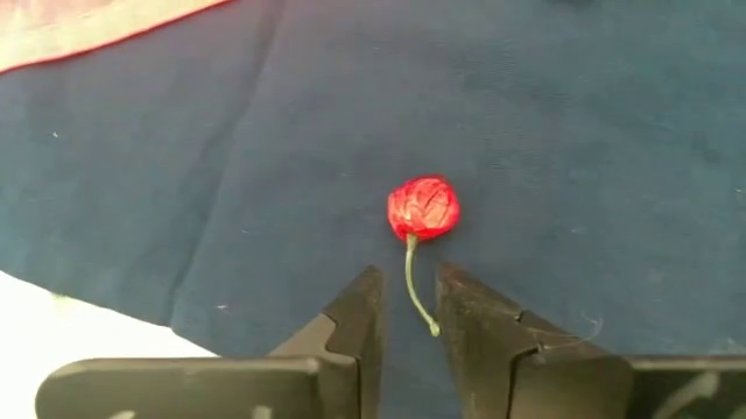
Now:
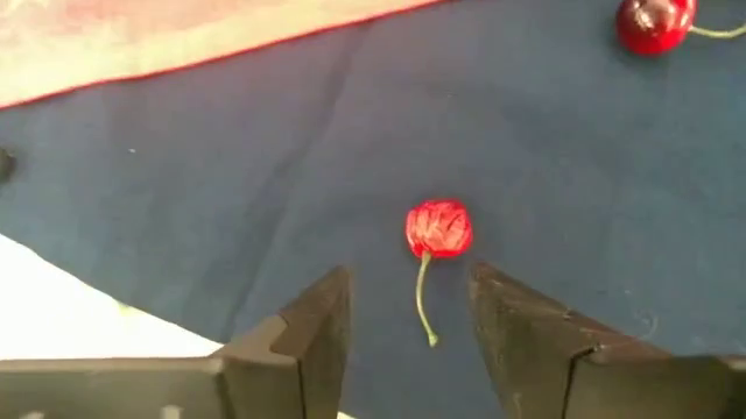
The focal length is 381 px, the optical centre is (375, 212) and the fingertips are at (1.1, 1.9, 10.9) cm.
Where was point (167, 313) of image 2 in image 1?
[102, 300]
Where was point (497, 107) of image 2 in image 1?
[432, 54]
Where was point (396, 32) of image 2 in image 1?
out of view
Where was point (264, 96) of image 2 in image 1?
[190, 65]
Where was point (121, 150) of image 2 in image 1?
[45, 136]
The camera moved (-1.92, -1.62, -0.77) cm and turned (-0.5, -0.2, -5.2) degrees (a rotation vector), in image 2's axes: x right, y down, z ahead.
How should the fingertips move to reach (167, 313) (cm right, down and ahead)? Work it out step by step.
Same point in image 1: (102, 300)
Lens distortion: small
Corrected for the turn = (102, 300) rotated by (0.5, 0.2, 5.2) degrees = (98, 271)
Shift in x = 98 - 167 = -69 px
Pixels from centre = 98 - 375 = -277 px
Depth = (focal length × move right - pixels from centre × move ahead) / shift = (381 × (-1.92) - (-277) × (-0.77)) / (-69) = (-731.52 - 213.29) / (-69) = -944.81 / (-69) = 13.7 cm
Right of the camera = (x - centre x) × depth / focal length = (167 - 375) × 13.7 / 381 = -7.5 cm
Down from the camera = (y - centre y) × depth / focal length = (313 - 212) × 13.7 / 381 = 3.6 cm
Offset = (right, down, depth) - fingertips = (-7.5, 3.6, 13.7) - (1.1, 1.9, 10.9) = (-8.6, 1.7, 2.8) cm
Between the fingers? no
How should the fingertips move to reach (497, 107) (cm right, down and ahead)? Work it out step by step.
Same point in image 1: (432, 54)
Lens distortion: small
Corrected for the turn = (432, 54) rotated by (0.5, 0.2, 5.2) degrees = (448, 56)
Shift in y = 56 - 107 = -51 px
Pixels from centre = 56 - 212 = -156 px
Depth = (focal length × move down - pixels from centre × move ahead) / shift = (381 × (-1.62) - (-156) × (-0.77)) / (-51) = (-617.22 - 120.12) / (-51) = -737.34 / (-51) = 14.5 cm
Right of the camera = (x - centre x) × depth / focal length = (497 - 375) × 14.5 / 381 = 4.6 cm
Down from the camera = (y - centre y) × depth / focal length = (107 - 212) × 14.5 / 381 = -4.0 cm
Offset = (right, down, depth) - fingertips = (4.6, -4.0, 14.5) - (1.1, 1.9, 10.9) = (3.5, -5.9, 3.6) cm
Between the fingers? no
